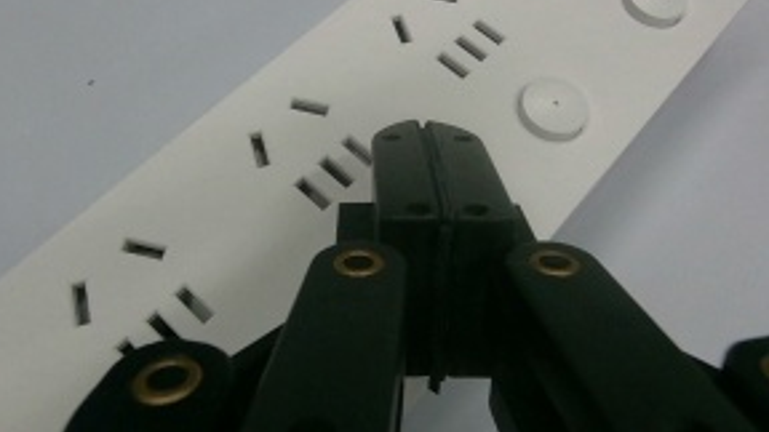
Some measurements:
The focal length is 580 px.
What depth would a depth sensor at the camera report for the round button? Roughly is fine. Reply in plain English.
Approximately 5 inches.
